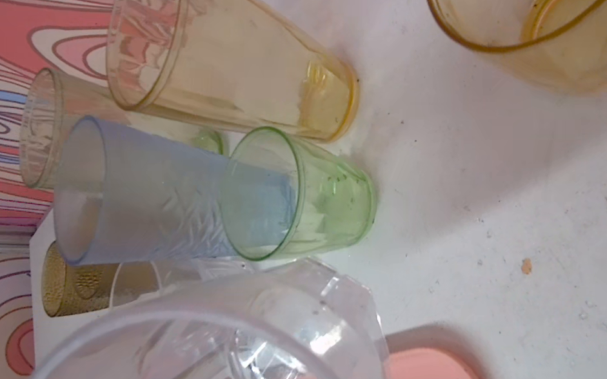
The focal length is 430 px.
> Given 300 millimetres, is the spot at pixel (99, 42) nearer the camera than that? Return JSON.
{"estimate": false}
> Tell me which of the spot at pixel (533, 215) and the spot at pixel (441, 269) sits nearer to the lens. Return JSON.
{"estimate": "spot at pixel (533, 215)"}
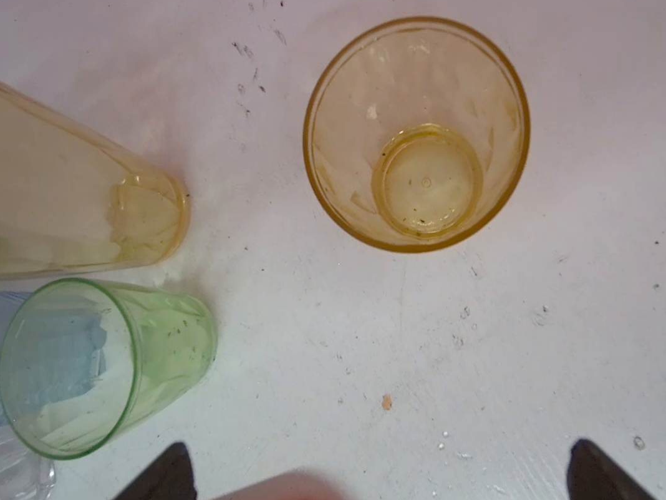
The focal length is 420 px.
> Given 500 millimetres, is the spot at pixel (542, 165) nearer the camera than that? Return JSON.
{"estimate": true}
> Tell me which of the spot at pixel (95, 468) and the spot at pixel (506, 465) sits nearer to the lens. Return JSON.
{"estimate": "spot at pixel (506, 465)"}
